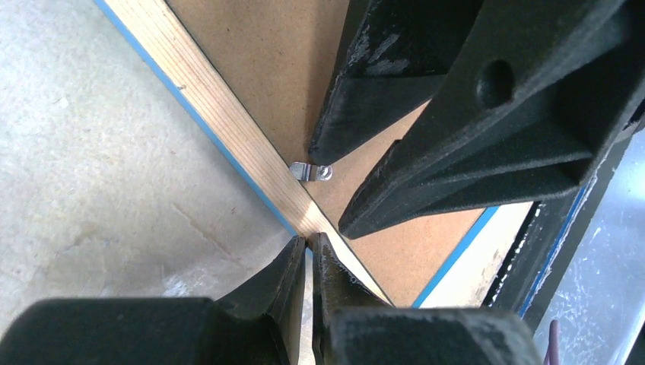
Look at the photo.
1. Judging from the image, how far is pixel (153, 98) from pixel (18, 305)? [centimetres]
approximately 8.5 centimetres
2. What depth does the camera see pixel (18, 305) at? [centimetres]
approximately 11.2 centimetres
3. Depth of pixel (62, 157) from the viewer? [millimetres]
approximately 109 millimetres
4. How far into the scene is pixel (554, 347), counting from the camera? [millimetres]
approximately 340 millimetres
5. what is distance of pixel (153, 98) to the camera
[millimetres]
approximately 119 millimetres
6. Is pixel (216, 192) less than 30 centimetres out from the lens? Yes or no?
yes
